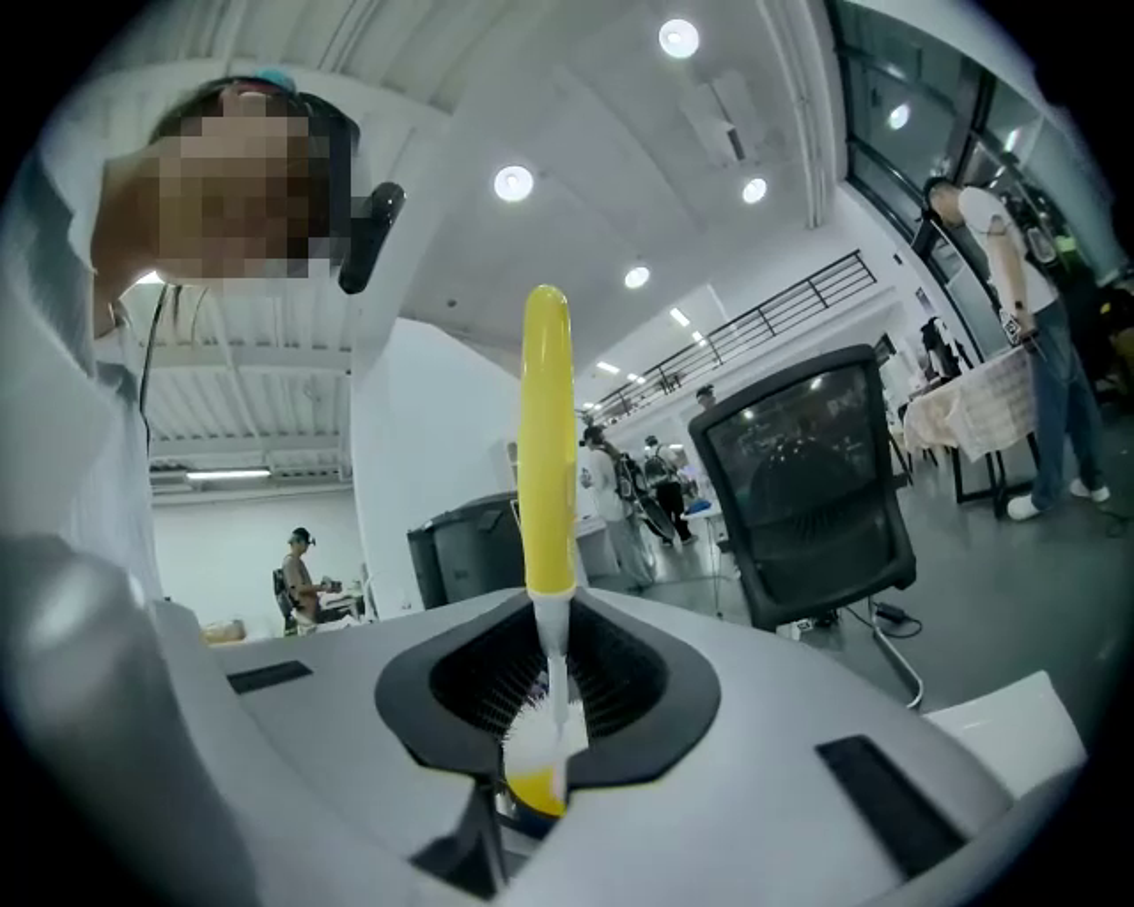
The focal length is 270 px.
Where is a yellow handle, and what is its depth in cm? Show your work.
Position in the image: (544, 385)
Endpoints: (520, 440), (574, 440)
Size in the image = 574 - 520 = 54 px
Actual size: about 1.7 cm
Distance = focal length * actual size / size in the image = 270 * 1.7 / 54 = 8.5 cm
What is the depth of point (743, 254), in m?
4.071
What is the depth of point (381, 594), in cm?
118.8
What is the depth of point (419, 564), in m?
1.378
